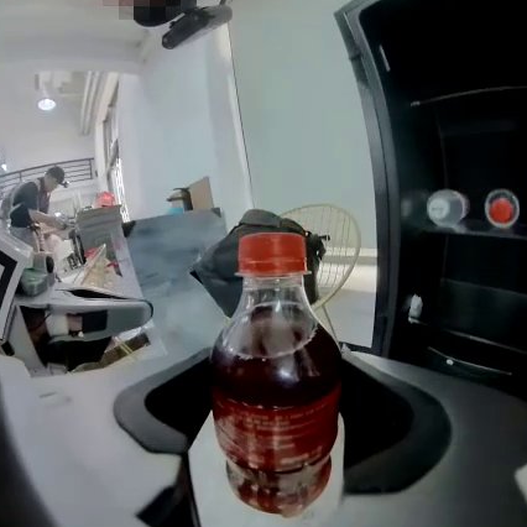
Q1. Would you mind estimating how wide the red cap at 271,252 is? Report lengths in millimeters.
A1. It's about 21 mm across.

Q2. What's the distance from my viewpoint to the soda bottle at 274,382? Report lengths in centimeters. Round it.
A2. Roughly 7 cm.

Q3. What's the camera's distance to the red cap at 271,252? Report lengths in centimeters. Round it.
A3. 8 cm or so.

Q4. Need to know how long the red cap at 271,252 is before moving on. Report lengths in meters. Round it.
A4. It's about 0.03 m long.

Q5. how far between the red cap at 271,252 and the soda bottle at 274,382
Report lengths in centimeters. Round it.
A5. Somewhere around 6 cm.

